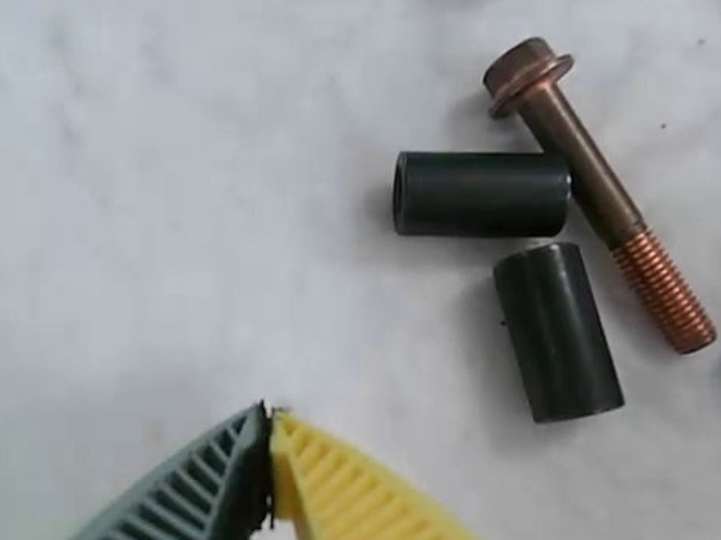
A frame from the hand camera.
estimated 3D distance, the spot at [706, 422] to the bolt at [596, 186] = 0.054 metres
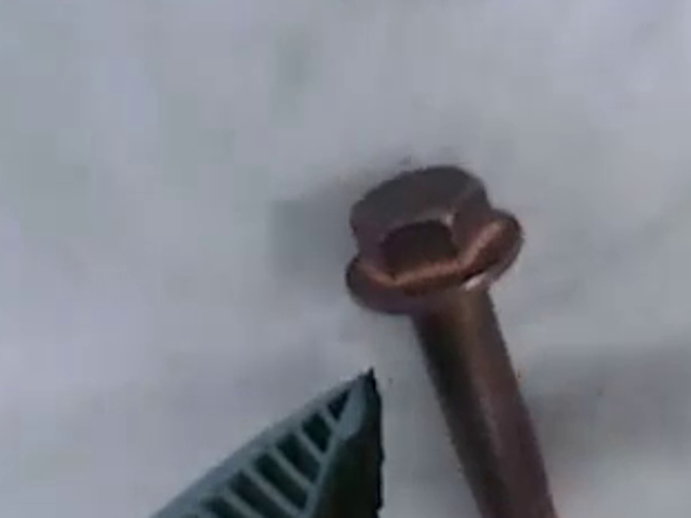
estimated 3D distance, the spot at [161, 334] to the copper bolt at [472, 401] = 0.041 metres
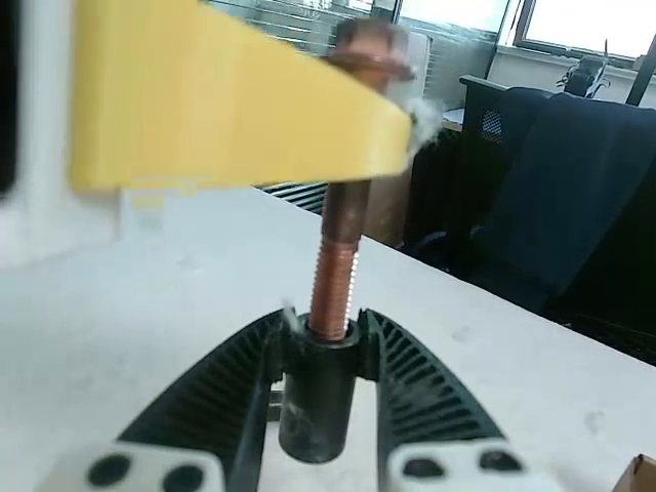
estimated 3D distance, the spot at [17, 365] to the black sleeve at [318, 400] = 0.253 metres
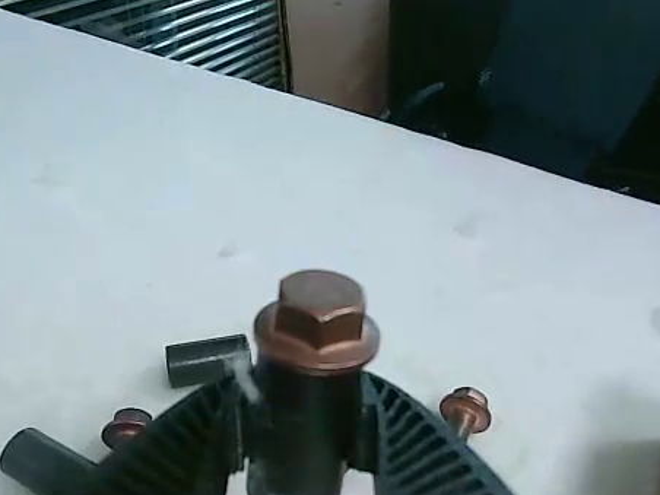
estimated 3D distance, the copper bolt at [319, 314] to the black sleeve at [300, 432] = 0.024 metres
